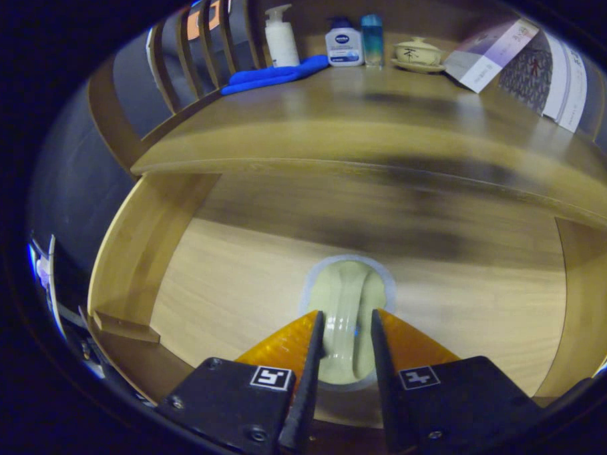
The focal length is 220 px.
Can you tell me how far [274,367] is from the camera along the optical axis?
0.239ft

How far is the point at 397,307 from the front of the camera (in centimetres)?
15.4

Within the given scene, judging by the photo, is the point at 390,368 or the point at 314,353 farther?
the point at 314,353

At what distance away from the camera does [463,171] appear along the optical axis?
7.4 cm

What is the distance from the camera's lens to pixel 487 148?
8.0 cm

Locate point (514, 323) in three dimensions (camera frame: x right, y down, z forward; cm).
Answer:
(18.7, 10.8, 10.3)

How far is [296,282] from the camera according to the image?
0.625 feet

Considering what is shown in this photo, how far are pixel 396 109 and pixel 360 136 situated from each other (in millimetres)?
55

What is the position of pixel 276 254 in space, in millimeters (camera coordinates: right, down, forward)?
(-28, 30, 212)

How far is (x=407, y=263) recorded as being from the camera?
6.75 inches

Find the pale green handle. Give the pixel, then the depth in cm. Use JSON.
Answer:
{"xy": [348, 312], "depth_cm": 13.5}

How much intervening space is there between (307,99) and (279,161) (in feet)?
0.35

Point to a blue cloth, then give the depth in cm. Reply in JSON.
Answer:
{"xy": [275, 75], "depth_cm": 23.2}

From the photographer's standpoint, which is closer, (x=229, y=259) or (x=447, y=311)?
(x=447, y=311)

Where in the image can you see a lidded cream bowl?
[417, 53]

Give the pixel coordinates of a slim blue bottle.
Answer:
(372,39)

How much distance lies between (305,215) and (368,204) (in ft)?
0.22

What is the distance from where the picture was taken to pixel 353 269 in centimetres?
15.7

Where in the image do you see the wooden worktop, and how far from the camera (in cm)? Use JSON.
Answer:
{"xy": [371, 126], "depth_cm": 10.9}

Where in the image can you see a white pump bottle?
(282, 35)

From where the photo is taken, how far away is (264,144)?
0.12 metres

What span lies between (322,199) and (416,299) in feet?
0.49

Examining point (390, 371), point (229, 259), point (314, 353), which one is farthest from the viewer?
point (229, 259)
